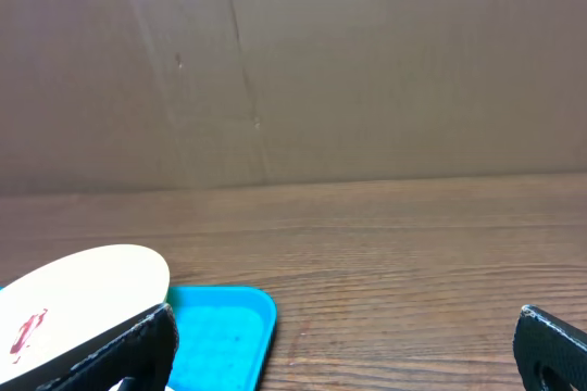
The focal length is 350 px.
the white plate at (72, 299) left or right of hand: left
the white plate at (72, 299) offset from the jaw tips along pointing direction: 21 cm
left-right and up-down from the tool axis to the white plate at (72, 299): 29 cm left, 18 cm down
